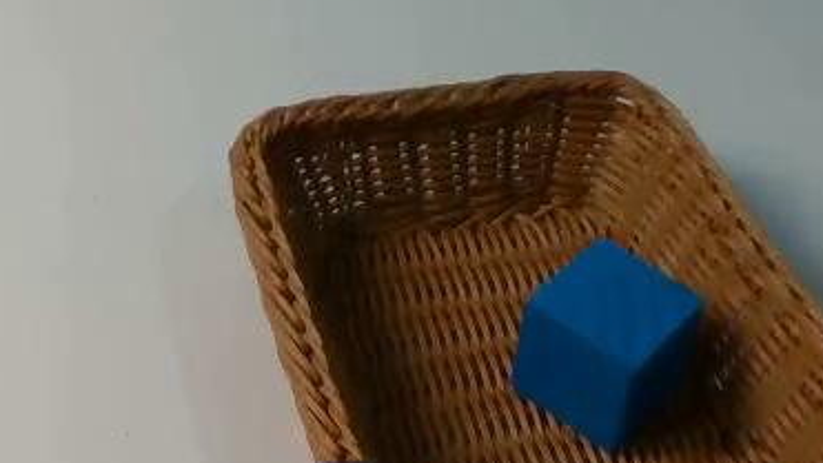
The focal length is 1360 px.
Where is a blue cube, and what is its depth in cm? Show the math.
Position in the image: (613, 324)
Endpoints: (556, 418), (651, 268)
Size in pixels = √((651 - 556)² + (418 - 268)²) = 178 px
True size ≈ 6.8 cm
Distance from the camera = focal length × true size / size in pixels = 1360 × 6.8 / 178 = 52.0 cm
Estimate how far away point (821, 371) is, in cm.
49.7
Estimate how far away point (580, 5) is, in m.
0.775
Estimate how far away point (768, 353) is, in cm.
52.2
